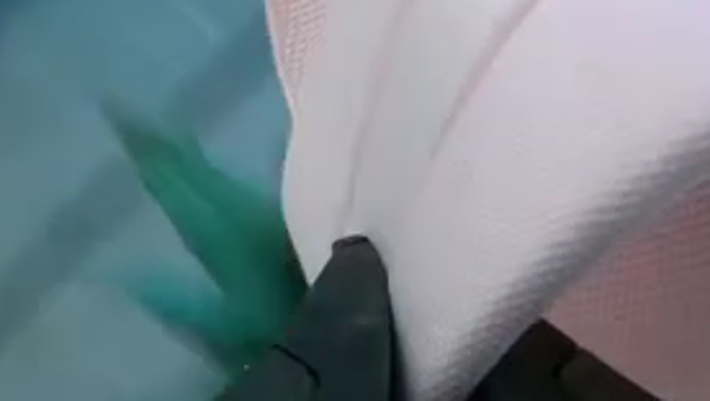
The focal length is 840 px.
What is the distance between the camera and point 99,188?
2.07m

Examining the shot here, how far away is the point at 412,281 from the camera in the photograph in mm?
89

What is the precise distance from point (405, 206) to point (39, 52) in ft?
8.74

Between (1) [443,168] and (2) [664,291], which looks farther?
(2) [664,291]

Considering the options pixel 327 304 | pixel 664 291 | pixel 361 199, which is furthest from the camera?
pixel 664 291

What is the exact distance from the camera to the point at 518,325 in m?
0.07

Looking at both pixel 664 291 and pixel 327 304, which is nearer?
pixel 327 304

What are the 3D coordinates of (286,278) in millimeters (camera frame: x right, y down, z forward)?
(-32, 36, 386)

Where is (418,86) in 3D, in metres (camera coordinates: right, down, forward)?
(0.007, -0.014, 0.102)

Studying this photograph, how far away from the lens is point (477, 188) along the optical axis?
0.271 feet

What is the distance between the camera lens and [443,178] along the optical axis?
89mm

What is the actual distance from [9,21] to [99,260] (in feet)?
3.95

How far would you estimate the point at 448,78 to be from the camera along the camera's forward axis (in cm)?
9.4

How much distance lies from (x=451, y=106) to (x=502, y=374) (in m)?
0.03

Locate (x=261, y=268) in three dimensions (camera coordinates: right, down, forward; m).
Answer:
(-0.044, 0.031, 0.387)

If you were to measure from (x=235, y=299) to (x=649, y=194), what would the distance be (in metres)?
0.32

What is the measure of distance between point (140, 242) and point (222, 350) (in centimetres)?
159.0

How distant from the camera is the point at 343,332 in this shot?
7.8cm

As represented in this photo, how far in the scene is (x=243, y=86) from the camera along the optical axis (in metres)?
2.09

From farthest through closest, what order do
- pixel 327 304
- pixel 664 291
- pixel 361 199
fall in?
pixel 664 291 > pixel 361 199 > pixel 327 304

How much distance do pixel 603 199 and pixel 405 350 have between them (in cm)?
2.4

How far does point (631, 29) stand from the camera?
0.08 meters
